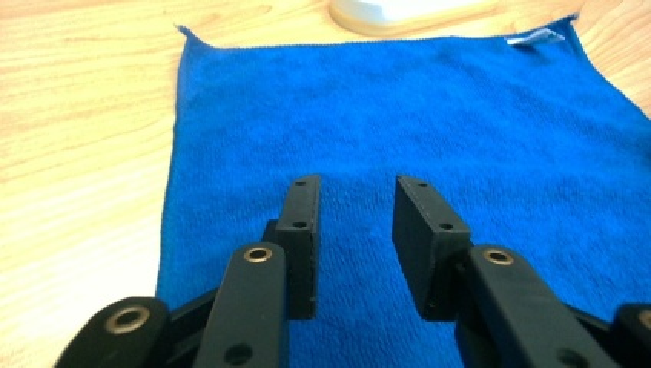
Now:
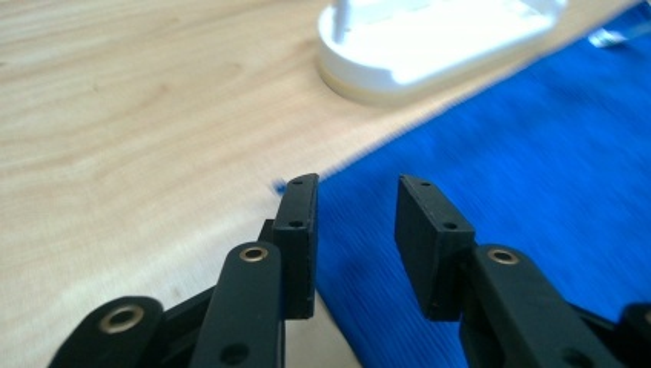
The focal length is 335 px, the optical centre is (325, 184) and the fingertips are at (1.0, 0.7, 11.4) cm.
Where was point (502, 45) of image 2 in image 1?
[464, 2]
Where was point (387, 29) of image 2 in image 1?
out of view
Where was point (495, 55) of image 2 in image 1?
[459, 10]
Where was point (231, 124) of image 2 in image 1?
[267, 40]
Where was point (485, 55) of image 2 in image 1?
[452, 8]
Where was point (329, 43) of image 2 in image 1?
out of view
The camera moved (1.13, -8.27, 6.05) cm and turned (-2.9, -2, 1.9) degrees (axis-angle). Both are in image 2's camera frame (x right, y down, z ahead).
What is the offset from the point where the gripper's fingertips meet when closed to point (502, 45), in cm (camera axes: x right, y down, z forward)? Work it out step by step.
Same point in image 1: (464, 2)
Lens distortion: small
With the camera's turn undone = (464, 2) rotated by (2.9, 2, -1.9) degrees = (476, -29)
Shift in y = -29 − 45 = -74 px
Pixels from centre = -29 − 184 = -213 px
Depth = (focal length × move down − pixels from centre × move ahead) / shift = (335 × (-8.27) − (-213) × 6.05) / (-74) = (-2770.45 − (-1288.65)) / (-74) = -1481.8 / (-74) = 20.0 cm
Right of the camera ≈ 10.7 cm
Down from the camera ≈ -8.4 cm
Offset = (right, down, depth) − fingertips = (10.7, -8.4, 20.0) − (1.0, 0.7, 11.4) = (9.7, -9.1, 8.6) cm
Between the fingers? no
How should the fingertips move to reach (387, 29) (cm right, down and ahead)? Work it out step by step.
Same point in image 1: out of view, so can't triangulate
Depth ≈ 20.4 cm
Right of the camera = (x − centre x) × depth / focal length = (387 − 325) × 20.4 / 335 = 3.8 cm
Down from the camera = (y − centre y) × depth / focal length = (29 − 184) × 20.4 / 335 = -9.4 cm
Offset = (right, down, depth) − fingertips = (3.8, -9.4, 20.4) − (1.0, 0.7, 11.4) = (2.8, -10.1, 9.0) cm
Between the fingers? no
